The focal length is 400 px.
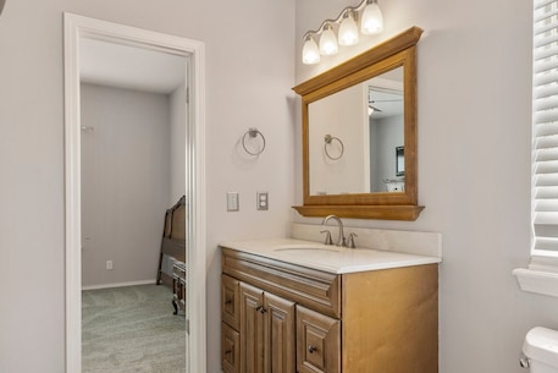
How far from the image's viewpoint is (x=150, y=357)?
2.83 metres

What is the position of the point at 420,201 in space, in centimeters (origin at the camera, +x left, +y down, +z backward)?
(-64, 7, -176)

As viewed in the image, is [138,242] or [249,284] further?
[138,242]

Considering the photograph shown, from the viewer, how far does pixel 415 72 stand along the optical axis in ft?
5.91

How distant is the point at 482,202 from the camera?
150 cm

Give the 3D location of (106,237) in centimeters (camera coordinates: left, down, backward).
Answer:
(212, 64, -504)

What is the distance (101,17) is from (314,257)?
1689 mm

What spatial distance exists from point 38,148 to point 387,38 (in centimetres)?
180

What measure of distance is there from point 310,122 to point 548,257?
1621mm

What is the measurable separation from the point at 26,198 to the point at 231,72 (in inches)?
52.2

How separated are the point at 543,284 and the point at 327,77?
1560mm

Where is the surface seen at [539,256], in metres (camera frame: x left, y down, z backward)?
(-0.88, 0.24, -1.30)

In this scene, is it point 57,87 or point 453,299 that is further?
point 57,87

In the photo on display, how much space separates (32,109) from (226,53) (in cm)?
111

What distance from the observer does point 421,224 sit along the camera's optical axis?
1.76 m

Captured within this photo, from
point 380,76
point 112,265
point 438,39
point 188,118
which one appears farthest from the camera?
point 112,265

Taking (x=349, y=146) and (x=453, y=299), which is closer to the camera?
(x=453, y=299)

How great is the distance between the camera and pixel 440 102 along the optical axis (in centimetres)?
169

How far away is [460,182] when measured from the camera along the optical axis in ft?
5.20

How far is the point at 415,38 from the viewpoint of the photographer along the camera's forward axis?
178 centimetres

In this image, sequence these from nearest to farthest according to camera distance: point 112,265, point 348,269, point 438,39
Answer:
point 348,269
point 438,39
point 112,265

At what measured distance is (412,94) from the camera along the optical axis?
70.9 inches

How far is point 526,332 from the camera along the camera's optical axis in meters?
1.31
